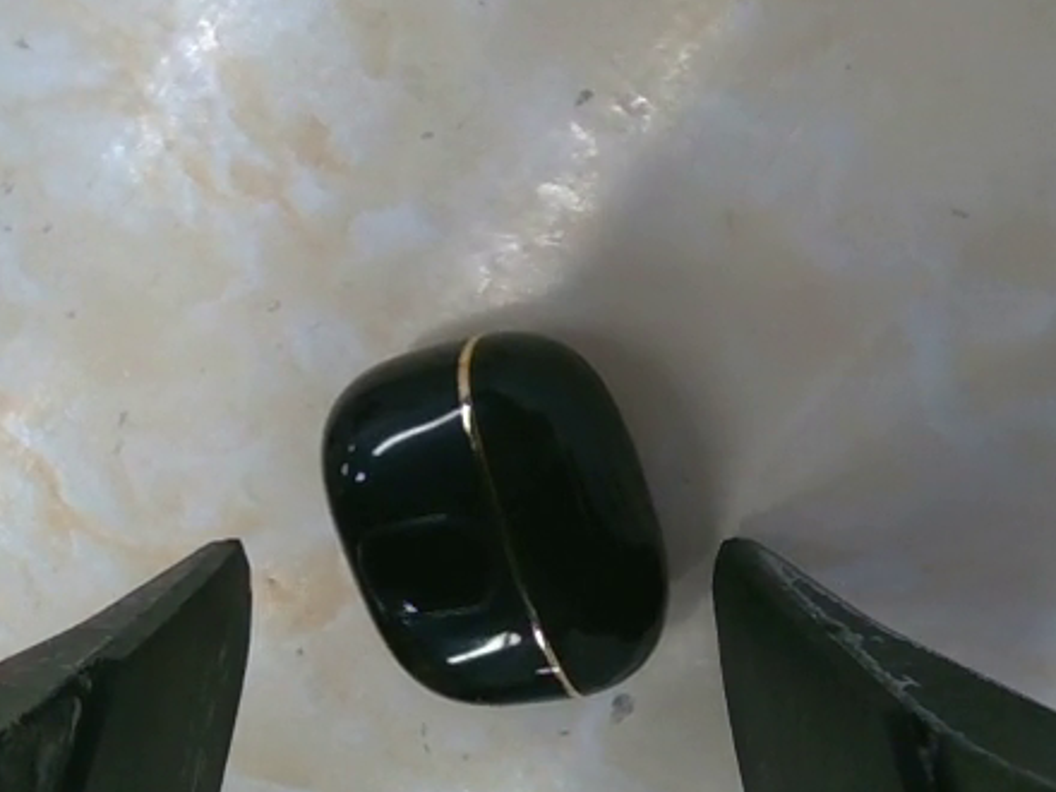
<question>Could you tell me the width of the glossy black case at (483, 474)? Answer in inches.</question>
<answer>~1.6 in</answer>
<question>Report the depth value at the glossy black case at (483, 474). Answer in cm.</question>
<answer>~13.3 cm</answer>
